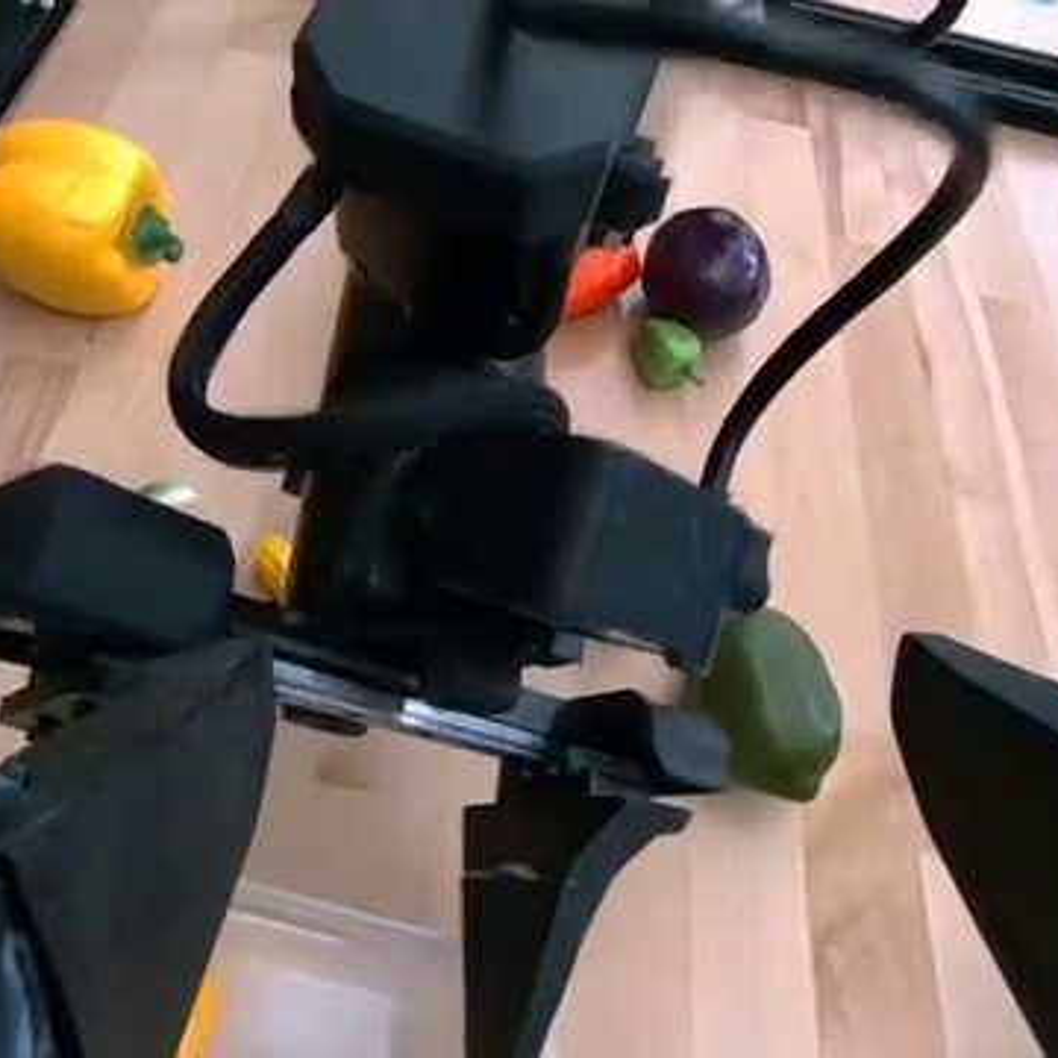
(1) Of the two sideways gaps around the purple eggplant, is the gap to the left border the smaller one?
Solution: no
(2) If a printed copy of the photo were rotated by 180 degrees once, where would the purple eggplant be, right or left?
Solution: left
